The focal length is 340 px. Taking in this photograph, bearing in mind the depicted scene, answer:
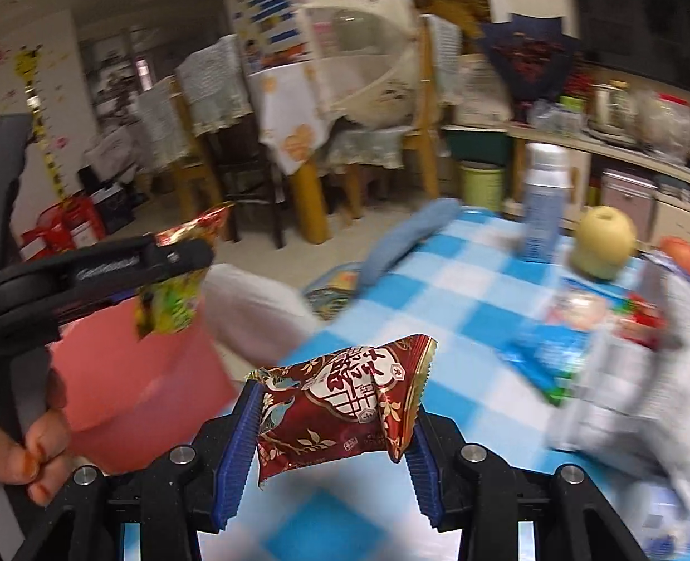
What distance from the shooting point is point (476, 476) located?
64 millimetres

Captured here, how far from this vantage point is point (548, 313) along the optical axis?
24.7 centimetres

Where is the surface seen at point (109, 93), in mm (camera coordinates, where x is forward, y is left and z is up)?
(2849, 2684, 2243)

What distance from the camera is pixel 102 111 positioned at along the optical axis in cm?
282.5

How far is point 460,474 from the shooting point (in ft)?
0.225

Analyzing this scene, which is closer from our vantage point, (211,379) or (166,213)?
(211,379)

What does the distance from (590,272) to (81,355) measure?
59.0 centimetres

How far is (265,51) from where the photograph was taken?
2.063 meters

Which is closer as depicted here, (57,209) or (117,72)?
(57,209)

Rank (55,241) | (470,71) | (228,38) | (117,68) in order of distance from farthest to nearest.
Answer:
(117,68) > (55,241) > (470,71) > (228,38)

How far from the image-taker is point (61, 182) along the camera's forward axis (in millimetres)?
2209

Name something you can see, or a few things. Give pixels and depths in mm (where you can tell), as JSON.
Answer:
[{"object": "blue cloth", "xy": [409, 239], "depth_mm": 432}, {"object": "yellow-green wrapper", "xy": [169, 301], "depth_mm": 162}, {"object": "pink bin", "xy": [135, 380], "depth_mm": 359}, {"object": "blue packet", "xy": [542, 357], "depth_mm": 225}, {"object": "blue-and-white checked tablecloth", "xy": [386, 545], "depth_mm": 150}, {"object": "grey crumpled bag", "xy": [665, 380]}]

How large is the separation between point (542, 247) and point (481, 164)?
3.932 ft

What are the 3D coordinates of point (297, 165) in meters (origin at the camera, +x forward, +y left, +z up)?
(1.300, 0.184, 0.459)

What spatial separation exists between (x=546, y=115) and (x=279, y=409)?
135.6 cm

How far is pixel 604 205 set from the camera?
3.236 feet

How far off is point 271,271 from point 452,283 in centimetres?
110.1

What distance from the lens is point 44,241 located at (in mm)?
1959
